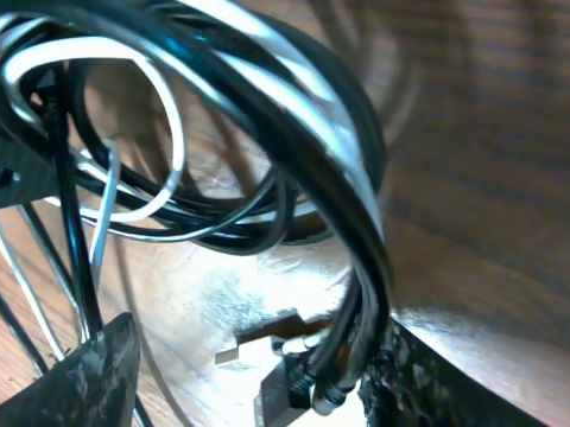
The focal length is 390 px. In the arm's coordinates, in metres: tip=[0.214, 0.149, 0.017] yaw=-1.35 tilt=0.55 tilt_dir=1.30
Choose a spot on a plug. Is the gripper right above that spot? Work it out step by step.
Plug: pixel (258, 348)
Spot straight below the gripper: (282, 308)
Gap right in the picture ~ -0.008 m
Gap up in the picture ~ -0.017 m
Picture right, in the arm's axes = (cos(yaw), sin(yaw)) = (cos(-1.35), sin(-1.35)) = (0.219, -0.976)
Picture up, in the arm's axes = (-sin(yaw), cos(yaw)) = (0.976, 0.219)
Move = gap right * picture right + gap up * picture up = -0.008 * (0.219, -0.976) + (-0.017) * (0.976, 0.219) = (-0.018, 0.004) m
New position = tip + move = (0.214, 0.149) + (-0.018, 0.004) = (0.196, 0.153) m
Length of the move = sqrt((-0.018)**2 + 0.004**2) = 0.018 m
Lined up (within 0.02 m)? 0.018 < 0.02, so yes
